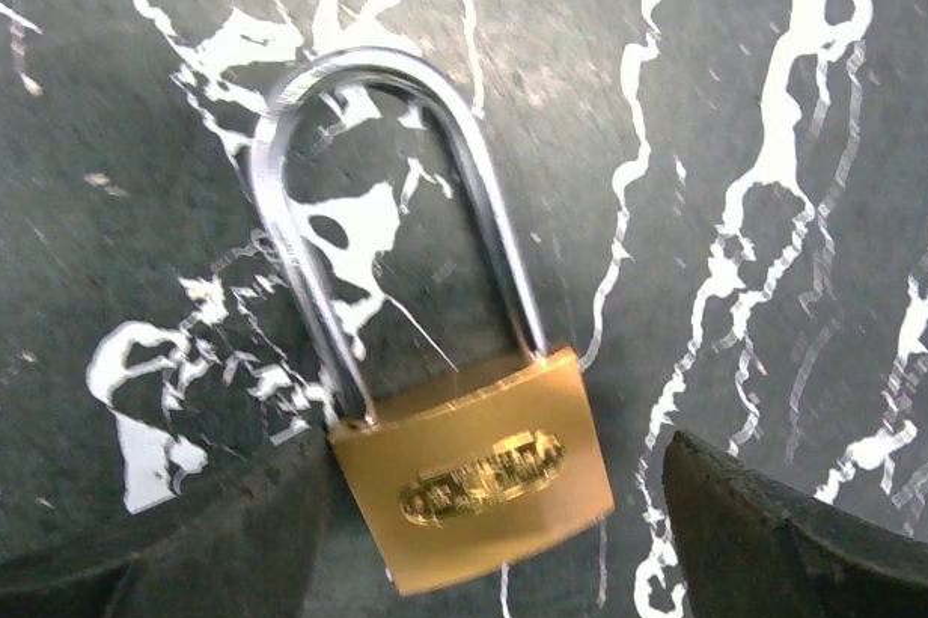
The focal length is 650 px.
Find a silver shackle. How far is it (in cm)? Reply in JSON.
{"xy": [372, 67], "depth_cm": 12.6}
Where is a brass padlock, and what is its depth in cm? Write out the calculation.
Location: (475, 465)
Edge pixels: (316, 57), (517, 560)
Span in pixels = sqrt((517 - 316)^2 + (560 - 57)^2) = 542 px
Physical span: about 11.4 cm
Depth = focal length * physical span / span in pixels = 650 * 11.4 / 542 = 13.7 cm
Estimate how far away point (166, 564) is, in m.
0.078
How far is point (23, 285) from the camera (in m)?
0.124
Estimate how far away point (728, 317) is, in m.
0.165
